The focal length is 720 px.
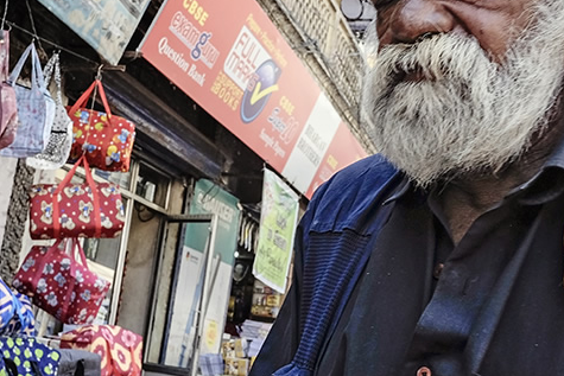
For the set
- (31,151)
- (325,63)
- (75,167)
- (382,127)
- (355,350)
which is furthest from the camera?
(325,63)

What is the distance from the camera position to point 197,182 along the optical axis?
7.40 metres

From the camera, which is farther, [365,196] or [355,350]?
[365,196]

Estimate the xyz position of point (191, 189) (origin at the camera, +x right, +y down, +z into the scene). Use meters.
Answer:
(-0.90, 0.02, 7.36)

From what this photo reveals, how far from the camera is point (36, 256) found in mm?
4639

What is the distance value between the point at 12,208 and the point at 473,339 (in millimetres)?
4423

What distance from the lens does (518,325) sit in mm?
1040

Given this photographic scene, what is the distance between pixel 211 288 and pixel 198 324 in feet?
3.94

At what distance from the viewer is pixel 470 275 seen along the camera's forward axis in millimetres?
1109

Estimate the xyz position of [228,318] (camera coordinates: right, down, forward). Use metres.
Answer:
(-0.66, 1.63, 8.96)

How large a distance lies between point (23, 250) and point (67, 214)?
1.15 m

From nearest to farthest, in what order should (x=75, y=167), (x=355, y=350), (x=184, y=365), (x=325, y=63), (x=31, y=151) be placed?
(x=355, y=350)
(x=31, y=151)
(x=75, y=167)
(x=184, y=365)
(x=325, y=63)

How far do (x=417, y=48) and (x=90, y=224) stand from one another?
3.38 m

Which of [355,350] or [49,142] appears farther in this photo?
[49,142]

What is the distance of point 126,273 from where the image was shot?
711 cm

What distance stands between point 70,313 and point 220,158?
327 cm

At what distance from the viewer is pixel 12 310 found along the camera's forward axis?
4297 mm

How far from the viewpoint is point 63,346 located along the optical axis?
4997 mm

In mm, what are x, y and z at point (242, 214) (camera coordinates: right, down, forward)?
(-468, 327, 8875)

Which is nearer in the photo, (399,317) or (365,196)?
(399,317)

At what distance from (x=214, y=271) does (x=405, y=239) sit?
5.84m

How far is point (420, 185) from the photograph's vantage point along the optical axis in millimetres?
1307

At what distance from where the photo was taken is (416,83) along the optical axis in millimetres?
1320
